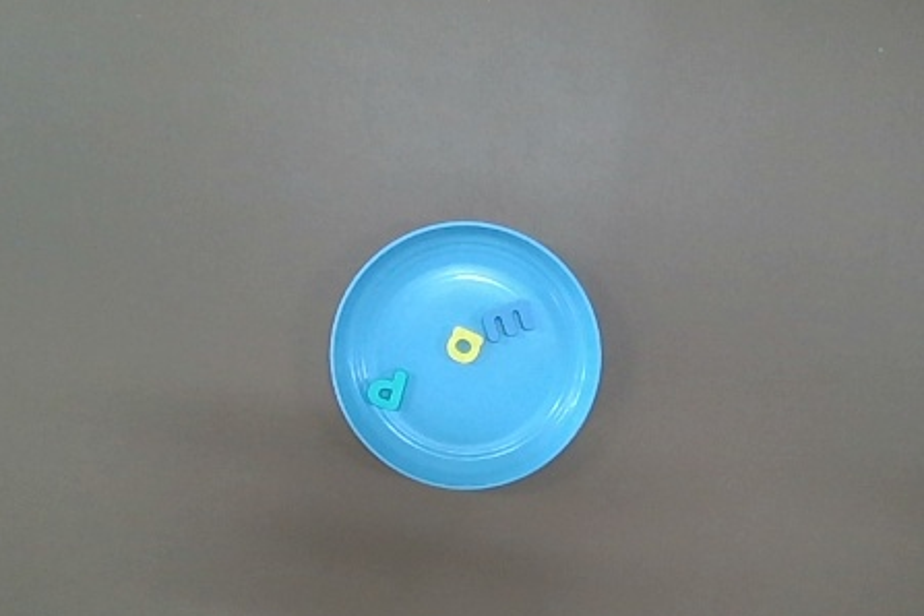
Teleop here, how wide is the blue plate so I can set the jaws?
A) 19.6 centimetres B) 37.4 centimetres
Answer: A)
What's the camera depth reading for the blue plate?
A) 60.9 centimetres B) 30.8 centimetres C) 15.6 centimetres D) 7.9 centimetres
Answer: A)
